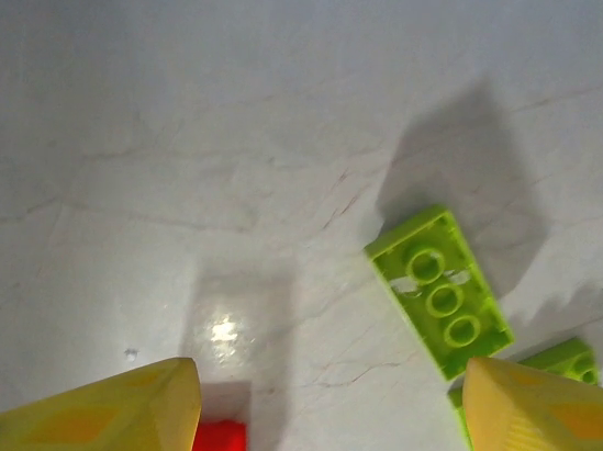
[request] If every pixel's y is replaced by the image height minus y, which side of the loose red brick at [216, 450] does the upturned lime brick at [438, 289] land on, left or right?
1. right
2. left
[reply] 1
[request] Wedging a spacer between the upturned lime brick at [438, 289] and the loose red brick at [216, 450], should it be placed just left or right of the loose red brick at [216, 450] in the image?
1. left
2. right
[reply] 2
